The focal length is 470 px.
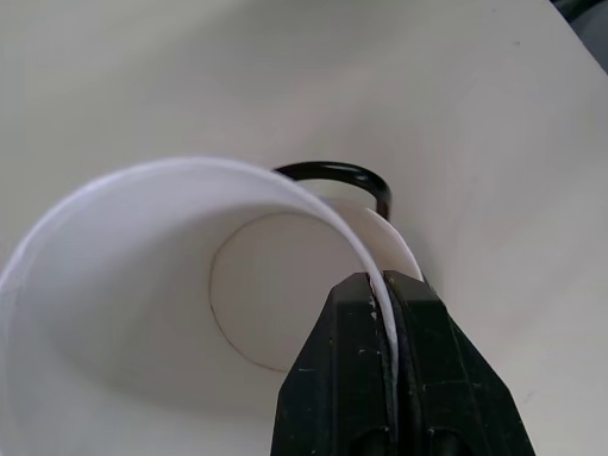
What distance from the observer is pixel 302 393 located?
6.3cm

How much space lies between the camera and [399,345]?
0.070 meters

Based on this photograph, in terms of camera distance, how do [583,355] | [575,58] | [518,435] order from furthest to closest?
[575,58], [583,355], [518,435]

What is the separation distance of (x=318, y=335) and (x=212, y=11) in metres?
0.294

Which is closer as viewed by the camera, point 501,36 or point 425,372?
point 425,372

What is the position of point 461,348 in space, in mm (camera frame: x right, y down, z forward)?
(23, 18, 67)

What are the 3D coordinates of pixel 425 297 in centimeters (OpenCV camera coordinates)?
(2.0, 1.1, 7.6)

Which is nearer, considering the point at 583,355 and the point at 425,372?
the point at 425,372

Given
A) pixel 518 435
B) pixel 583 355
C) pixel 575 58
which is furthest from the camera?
pixel 575 58

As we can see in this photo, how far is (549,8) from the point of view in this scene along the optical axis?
0.946 ft

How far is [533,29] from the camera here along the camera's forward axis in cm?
28.5

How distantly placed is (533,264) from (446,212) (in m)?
0.053

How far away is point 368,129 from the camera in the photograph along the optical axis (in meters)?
0.275

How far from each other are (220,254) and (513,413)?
0.116 meters

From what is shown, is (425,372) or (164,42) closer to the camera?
(425,372)

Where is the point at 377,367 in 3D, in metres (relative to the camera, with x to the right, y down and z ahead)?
(0.010, 0.019, 0.064)

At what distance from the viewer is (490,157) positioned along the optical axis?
0.857 ft

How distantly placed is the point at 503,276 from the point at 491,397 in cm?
19.6

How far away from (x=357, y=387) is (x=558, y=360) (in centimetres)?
20.9

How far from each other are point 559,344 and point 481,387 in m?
0.200

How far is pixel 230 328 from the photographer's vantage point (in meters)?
0.165

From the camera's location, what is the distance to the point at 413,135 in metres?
0.271

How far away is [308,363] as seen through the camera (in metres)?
0.067
